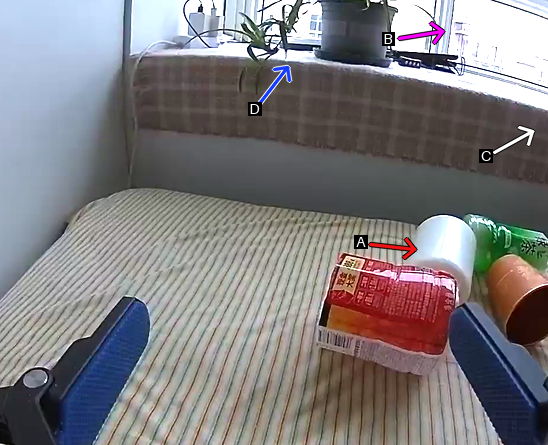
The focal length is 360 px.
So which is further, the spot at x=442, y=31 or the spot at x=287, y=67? The spot at x=442, y=31
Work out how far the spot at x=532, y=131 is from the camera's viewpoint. 470 mm
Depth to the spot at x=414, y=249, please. 322 mm
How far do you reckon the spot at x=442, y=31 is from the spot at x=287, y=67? 889 mm
